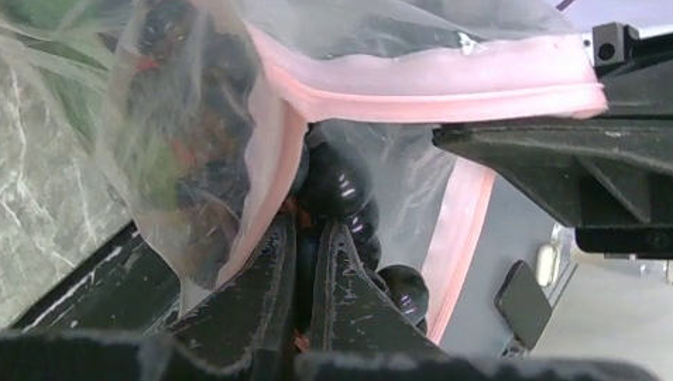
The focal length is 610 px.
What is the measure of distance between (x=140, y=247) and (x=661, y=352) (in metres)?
1.372

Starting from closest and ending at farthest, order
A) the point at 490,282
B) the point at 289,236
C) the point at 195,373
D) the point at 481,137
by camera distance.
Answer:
the point at 195,373 → the point at 289,236 → the point at 481,137 → the point at 490,282

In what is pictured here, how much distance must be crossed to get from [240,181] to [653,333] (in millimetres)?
1488

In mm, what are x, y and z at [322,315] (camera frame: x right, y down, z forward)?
(-2, 18, 88)

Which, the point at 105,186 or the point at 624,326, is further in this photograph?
the point at 624,326

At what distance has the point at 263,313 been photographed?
0.088 metres

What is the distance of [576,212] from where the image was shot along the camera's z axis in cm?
18.6

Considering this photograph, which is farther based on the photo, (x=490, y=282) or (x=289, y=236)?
(x=490, y=282)

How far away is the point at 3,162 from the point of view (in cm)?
35.0

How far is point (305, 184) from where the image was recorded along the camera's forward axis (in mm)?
139

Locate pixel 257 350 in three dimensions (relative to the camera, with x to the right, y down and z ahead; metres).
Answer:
(-0.009, 0.019, 0.073)

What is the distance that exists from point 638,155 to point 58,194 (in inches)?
13.25

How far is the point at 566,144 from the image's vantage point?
0.142m

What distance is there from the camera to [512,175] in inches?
6.70

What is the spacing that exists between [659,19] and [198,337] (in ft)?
2.449

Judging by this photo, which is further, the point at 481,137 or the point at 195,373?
the point at 481,137

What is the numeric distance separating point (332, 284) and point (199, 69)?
0.074 m

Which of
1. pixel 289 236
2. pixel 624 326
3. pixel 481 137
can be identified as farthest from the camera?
pixel 624 326

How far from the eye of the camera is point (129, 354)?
34 millimetres

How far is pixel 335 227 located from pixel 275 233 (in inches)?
0.51

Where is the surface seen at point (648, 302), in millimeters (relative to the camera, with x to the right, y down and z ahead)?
(682, 245, 1331)

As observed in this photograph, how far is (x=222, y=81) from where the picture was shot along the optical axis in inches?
5.70

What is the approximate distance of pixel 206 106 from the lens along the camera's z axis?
14.5 cm
